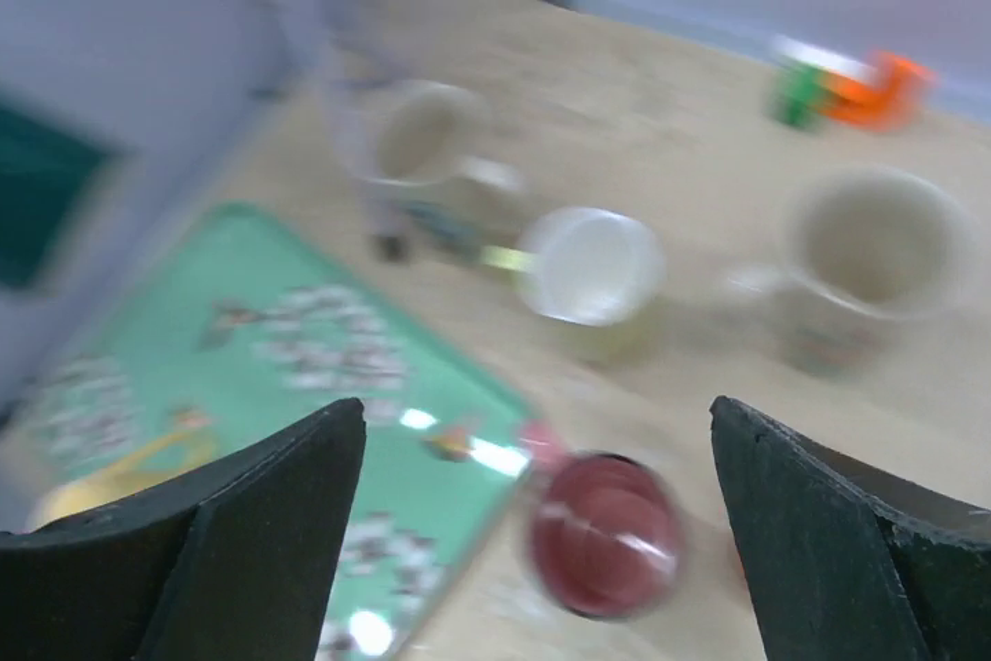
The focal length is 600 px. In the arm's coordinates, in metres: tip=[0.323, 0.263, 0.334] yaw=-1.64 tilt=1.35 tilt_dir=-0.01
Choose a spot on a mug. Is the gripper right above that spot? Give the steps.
Mug: at (873, 269)
Spot straight below the gripper: (635, 574)
Gap right in the image ~ 0.168 m
Gap up in the image ~ 0.178 m
Image right, in the arm's axes = (cos(yaw), sin(yaw)) = (cos(-1.64), sin(-1.64)) = (-0.069, -0.998)
Image up, in the arm's axes = (-sin(yaw), cos(yaw)) = (0.998, -0.069)
Move = gap right * image right + gap up * image up = 0.168 * (-0.069, -0.998) + 0.178 * (0.998, -0.069) = (0.166, -0.180) m
Goal = tip + move = (0.323, 0.263) + (0.166, -0.180) = (0.489, 0.083) m
Length of the move = sqrt(0.166**2 + (-0.180)**2) = 0.245 m
Lined up (within 0.02 m)? 0.245 >= 0.02, so no
